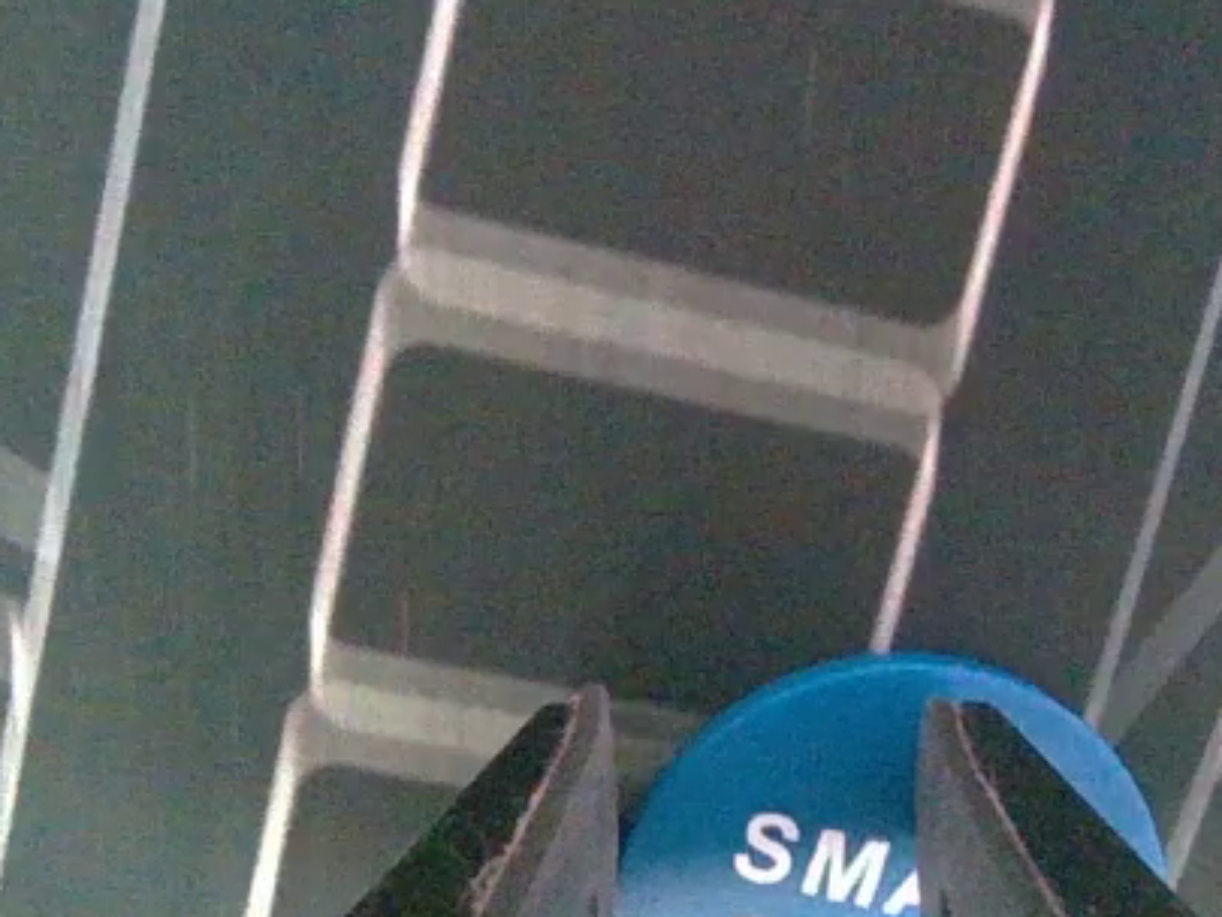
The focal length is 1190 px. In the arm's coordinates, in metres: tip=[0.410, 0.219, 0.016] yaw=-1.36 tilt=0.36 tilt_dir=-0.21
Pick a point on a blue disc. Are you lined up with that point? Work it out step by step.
Blue disc: pixel (767, 888)
Spot straight below the gripper: (767, 761)
Gap right in the image ≈ 0.000 m
Gap up in the image ≈ -0.010 m
Image right, in the arm's axes = (cos(yaw), sin(yaw)) = (cos(-1.36), sin(-1.36)) = (0.209, -0.978)
Image up, in the arm's axes = (-sin(yaw), cos(yaw)) = (0.978, 0.209)
Move = gap right × image right + gap up × image up = 0.000 × (0.209, -0.978) + (-0.010) × (0.978, 0.209) = (-0.010, -0.002) m
New position = tip + move = (0.410, 0.219) + (-0.010, -0.002) = (0.400, 0.217) m
Length of the move = √((-0.010)² + (-0.002)²) = 0.010 m
Lined up (within 0.02 m)? 0.010 < 0.02, so yes
